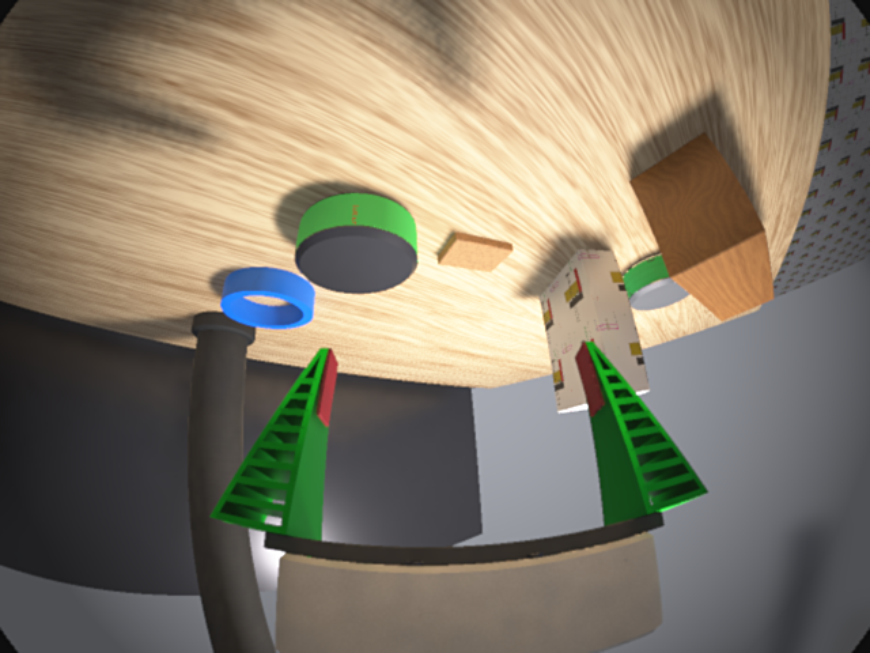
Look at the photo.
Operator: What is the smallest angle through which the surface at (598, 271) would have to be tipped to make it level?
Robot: about 90°
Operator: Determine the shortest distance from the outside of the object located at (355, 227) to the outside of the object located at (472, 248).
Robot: about 2.8 centimetres
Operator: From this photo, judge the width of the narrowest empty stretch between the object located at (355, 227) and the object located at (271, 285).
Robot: about 4.7 centimetres
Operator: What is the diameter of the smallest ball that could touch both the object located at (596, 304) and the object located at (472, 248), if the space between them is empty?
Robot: about 6.5 centimetres
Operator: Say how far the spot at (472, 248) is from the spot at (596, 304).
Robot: about 11.2 centimetres
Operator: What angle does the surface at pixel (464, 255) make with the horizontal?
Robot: about 0°
